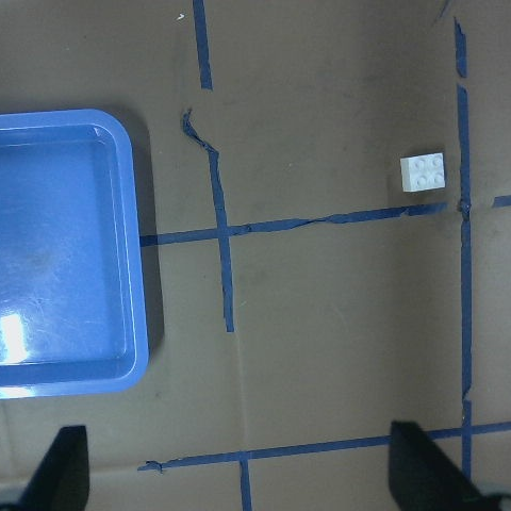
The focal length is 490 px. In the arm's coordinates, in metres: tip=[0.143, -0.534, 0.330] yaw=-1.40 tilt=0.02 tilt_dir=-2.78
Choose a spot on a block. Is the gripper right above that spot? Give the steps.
Block: at (423, 170)
Going straight down, the gripper lands at: (211, 277)
Gap right in the image ≈ 0.199 m
Gap up in the image ≈ 0.100 m
Image right, in the arm's axes = (cos(yaw), sin(yaw)) = (cos(-1.40), sin(-1.40)) = (0.170, -0.985)
Image up, in the arm's axes = (-sin(yaw), cos(yaw)) = (0.985, 0.170)
Move = gap right * image right + gap up * image up = 0.199 * (0.170, -0.985) + 0.100 * (0.985, 0.170) = (0.132, -0.179) m
Goal = tip + move = (0.143, -0.534) + (0.132, -0.179) = (0.275, -0.713) m
Length of the move = sqrt(0.132^2 + (-0.179)^2) = 0.222 m
Lined up (within 0.02 m)? 0.222 >= 0.02, so no
